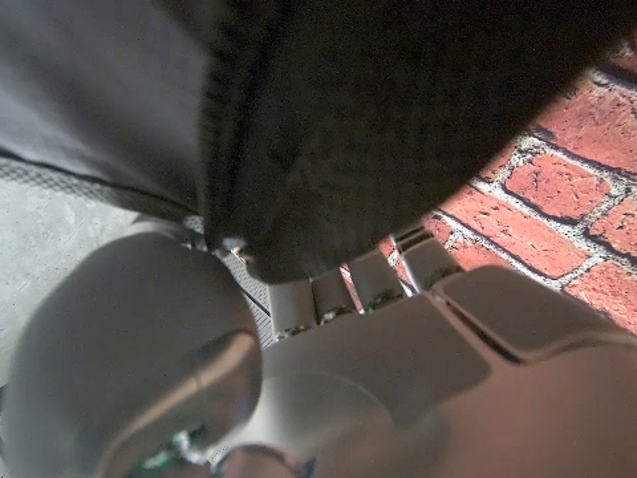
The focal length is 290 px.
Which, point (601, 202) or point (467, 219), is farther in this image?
point (467, 219)

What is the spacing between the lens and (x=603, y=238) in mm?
352

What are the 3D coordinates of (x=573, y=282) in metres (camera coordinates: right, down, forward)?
(0.316, 0.050, 0.387)

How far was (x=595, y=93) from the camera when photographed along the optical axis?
309mm

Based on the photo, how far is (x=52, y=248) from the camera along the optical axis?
0.906m

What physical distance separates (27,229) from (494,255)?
46.02 inches

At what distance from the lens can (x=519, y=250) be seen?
40.9cm

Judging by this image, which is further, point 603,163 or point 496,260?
point 496,260

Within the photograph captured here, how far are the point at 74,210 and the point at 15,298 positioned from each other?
32.2 centimetres

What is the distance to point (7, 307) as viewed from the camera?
0.883 metres

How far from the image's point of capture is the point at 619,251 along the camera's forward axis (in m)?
0.348

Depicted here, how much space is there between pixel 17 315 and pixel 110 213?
0.422 metres

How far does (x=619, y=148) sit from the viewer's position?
1.030 feet

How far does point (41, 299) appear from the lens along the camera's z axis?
0.962 meters

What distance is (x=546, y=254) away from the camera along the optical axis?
0.392 metres

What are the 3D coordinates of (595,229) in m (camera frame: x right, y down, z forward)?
(0.310, -0.010, 0.352)

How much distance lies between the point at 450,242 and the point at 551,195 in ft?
0.436

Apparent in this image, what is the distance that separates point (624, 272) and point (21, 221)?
4.182 feet

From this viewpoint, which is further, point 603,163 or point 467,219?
point 467,219

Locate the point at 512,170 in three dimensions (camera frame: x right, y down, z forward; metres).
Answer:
(0.234, -0.076, 0.375)

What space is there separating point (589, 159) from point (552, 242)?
0.316 ft
